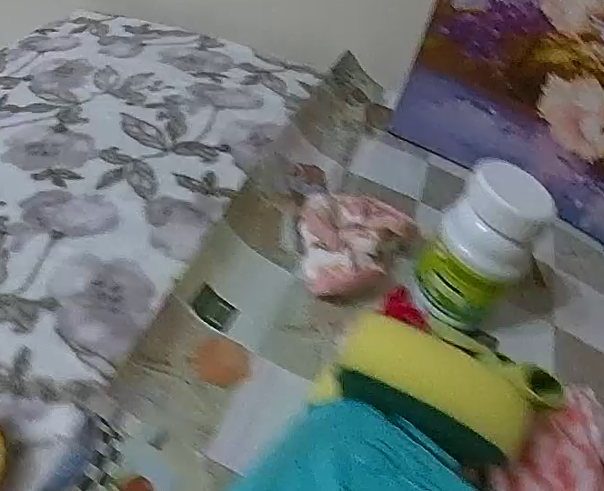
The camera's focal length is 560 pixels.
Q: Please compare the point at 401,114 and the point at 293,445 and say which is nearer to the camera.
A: The point at 293,445.
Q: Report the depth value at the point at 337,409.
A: 18.3cm.
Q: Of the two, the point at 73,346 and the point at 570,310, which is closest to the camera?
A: The point at 73,346.
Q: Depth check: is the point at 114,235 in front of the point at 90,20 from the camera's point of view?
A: Yep.
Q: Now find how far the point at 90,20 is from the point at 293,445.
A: 56.3cm.
